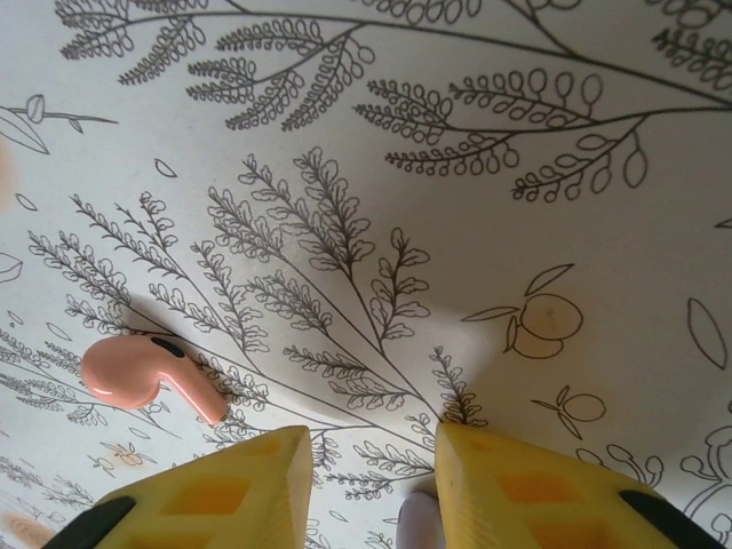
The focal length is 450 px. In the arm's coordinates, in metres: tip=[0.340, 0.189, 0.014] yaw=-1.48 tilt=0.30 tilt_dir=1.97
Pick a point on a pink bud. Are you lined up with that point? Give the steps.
Pink bud: at (150, 375)
Where the gripper would land: (379, 429)
Gap right in the image ≈ -0.049 m
Gap up in the image ≈ 0.012 m
Image right, in the arm's axes = (cos(yaw), sin(yaw)) = (cos(-1.48), sin(-1.48)) = (0.091, -0.996)
Image up, in the arm's axes = (-sin(yaw), cos(yaw)) = (0.996, 0.091)
Move = gap right * image right + gap up * image up = -0.049 * (0.091, -0.996) + 0.012 * (0.996, 0.091) = (0.007, 0.050) m
Goal = tip + move = (0.340, 0.189) + (0.007, 0.050) = (0.347, 0.239) m
Length of the move = sqrt(0.007^2 + 0.050^2) = 0.050 m
Lined up (within 0.02 m)? 0.050 >= 0.02, so no
